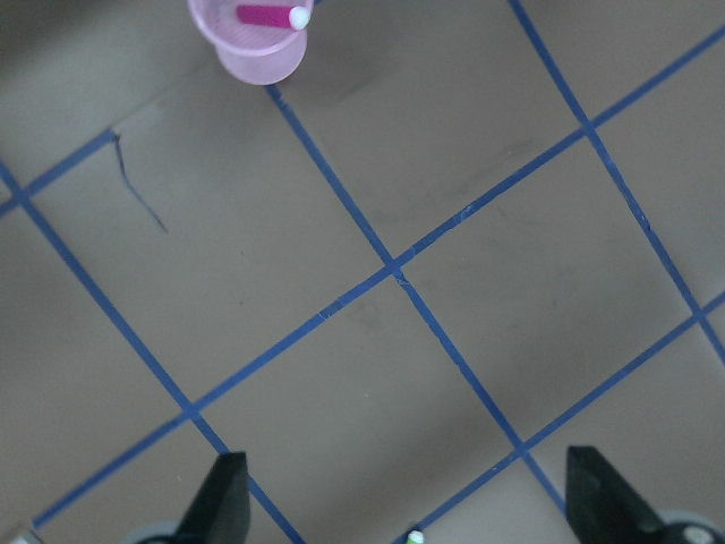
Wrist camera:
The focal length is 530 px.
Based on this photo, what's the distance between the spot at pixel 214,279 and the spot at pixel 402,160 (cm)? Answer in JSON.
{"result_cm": 21.2}
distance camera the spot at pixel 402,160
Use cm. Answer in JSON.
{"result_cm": 50.7}
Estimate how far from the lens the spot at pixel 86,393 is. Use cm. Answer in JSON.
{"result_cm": 49.5}
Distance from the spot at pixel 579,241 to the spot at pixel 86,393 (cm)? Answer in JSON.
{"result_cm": 50.3}
